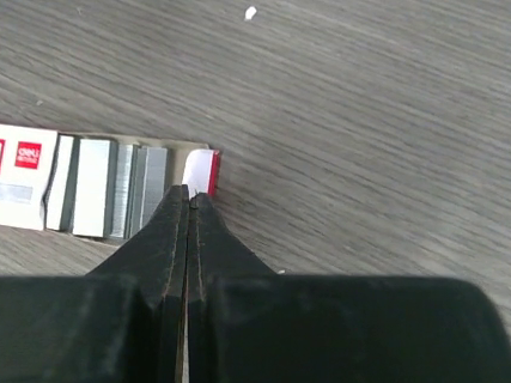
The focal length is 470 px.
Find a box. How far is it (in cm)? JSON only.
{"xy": [16, 176], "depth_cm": 17.7}
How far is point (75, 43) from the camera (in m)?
0.191
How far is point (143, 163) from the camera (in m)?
0.177
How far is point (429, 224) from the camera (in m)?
0.160
